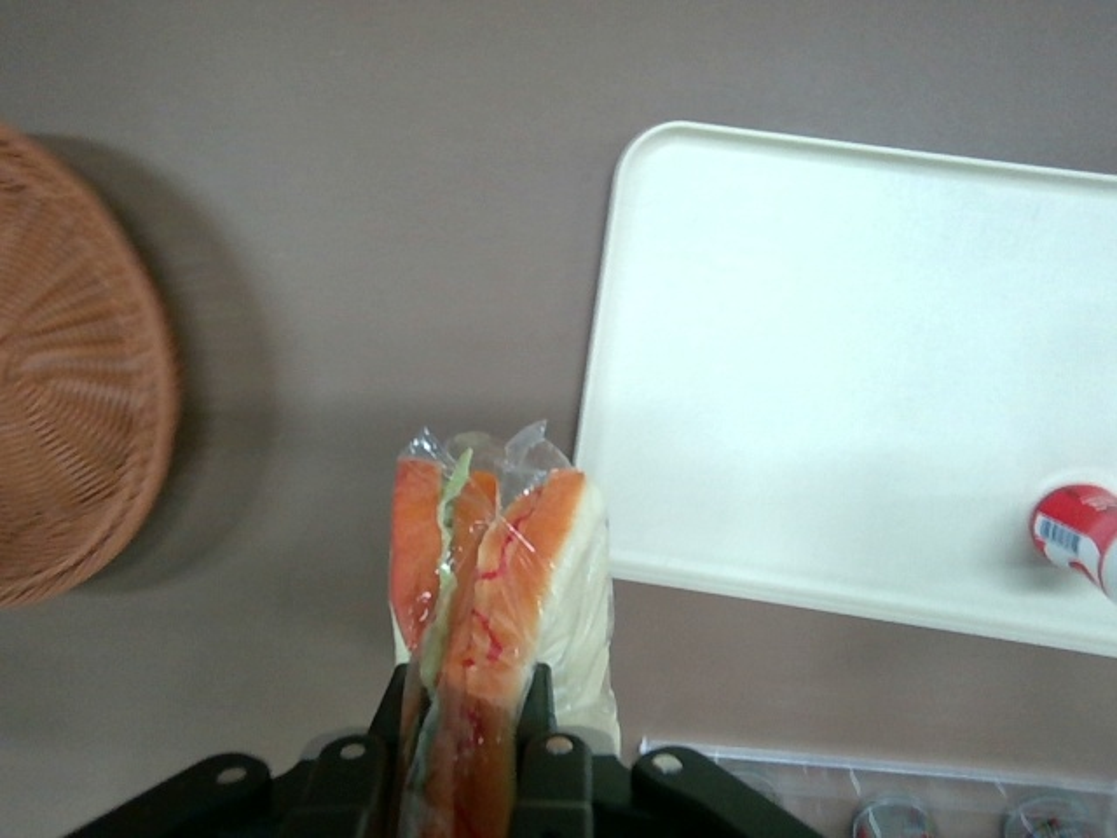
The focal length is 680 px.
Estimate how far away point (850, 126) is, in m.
0.369
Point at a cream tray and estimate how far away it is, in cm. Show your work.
Position in the image: (838, 350)
Edge pixels: (838, 611), (896, 150)
Apparent span = √((896 - 838)² + (611 - 150)²) = 465 px
True span ≈ 27.2 cm
Depth = focal length · true span / apparent span = 680 · 27.2 / 465 = 39.8 cm
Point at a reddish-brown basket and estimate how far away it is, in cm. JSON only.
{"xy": [70, 367], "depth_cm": 41.7}
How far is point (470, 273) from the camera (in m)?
0.404
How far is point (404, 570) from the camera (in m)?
0.172
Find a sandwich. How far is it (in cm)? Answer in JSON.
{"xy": [498, 578], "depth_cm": 15.8}
